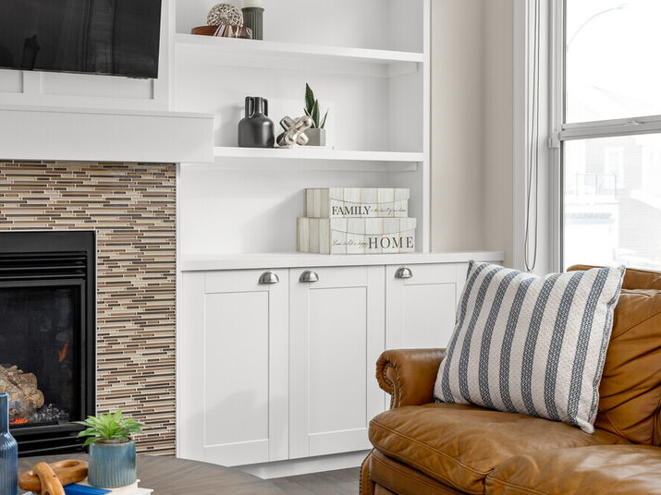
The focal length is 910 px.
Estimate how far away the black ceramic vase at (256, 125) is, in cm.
388.7
